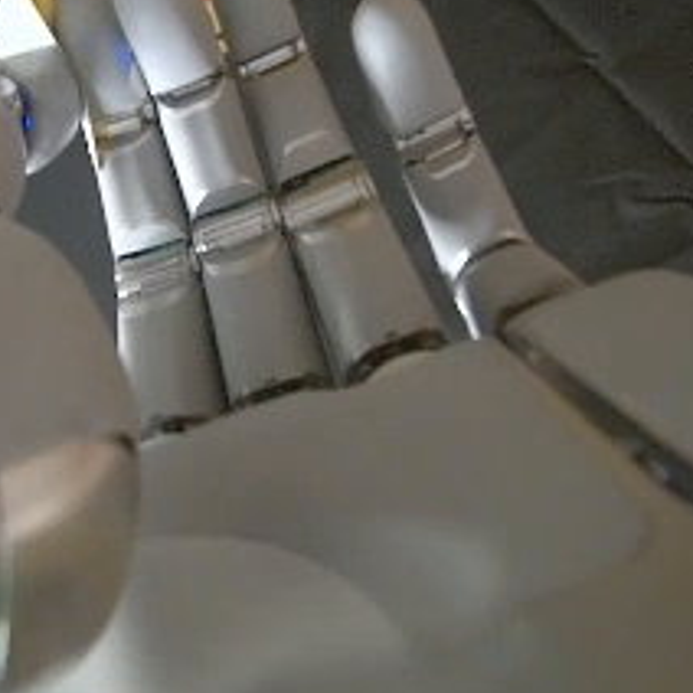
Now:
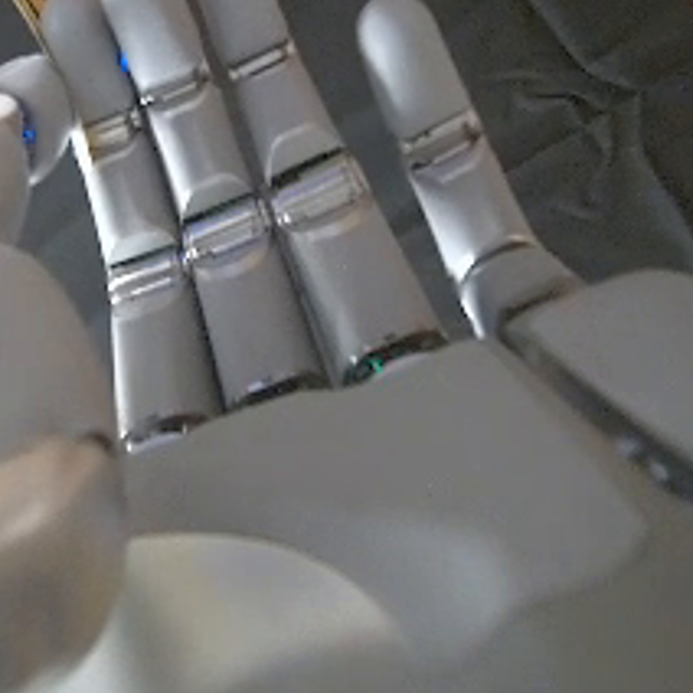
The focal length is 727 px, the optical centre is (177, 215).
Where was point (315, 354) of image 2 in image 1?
moved
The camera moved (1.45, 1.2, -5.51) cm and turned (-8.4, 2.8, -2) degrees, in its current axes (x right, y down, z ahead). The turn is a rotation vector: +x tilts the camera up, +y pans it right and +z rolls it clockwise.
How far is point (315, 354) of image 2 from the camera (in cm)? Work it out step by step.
Same point in image 1: it moved, so can't triangulate
Depth by eye: about 11.7 cm
